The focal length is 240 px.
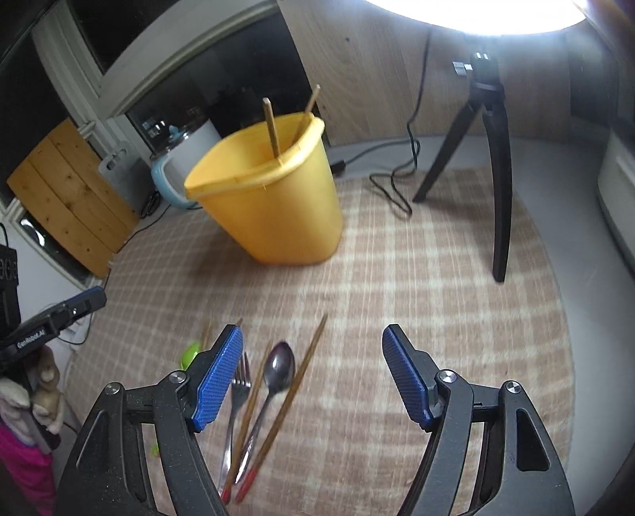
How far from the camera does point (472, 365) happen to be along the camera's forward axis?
0.545 feet

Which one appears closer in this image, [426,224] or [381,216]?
[426,224]

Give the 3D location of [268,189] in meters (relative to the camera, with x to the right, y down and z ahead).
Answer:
(-0.037, -0.060, 0.188)

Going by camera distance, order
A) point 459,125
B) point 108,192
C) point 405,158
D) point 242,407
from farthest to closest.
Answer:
point 108,192 → point 405,158 → point 242,407 → point 459,125

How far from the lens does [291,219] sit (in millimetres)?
223

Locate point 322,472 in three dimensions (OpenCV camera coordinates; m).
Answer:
(0.008, 0.180, 0.153)

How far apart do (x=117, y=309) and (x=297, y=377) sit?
0.443m

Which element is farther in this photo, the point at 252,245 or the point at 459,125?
the point at 252,245

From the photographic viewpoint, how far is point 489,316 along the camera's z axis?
0.601 feet

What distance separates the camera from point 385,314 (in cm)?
22.4

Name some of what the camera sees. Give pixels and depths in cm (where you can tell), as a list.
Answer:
- black tripod (492, 159): 15.0 cm
- fork (238, 389): 22.4 cm
- metal spoon (280, 365): 21.4 cm
- wooden board (72, 195)
- yellow bucket (274, 199): 19.8 cm

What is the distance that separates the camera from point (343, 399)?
191 mm

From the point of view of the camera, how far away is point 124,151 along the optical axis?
1.785 ft

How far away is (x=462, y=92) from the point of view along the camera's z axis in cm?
29.2

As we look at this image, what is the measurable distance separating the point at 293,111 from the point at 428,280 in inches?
20.11

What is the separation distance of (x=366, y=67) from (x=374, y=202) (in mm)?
251

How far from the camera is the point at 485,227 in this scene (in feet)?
0.773

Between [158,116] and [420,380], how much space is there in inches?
32.94
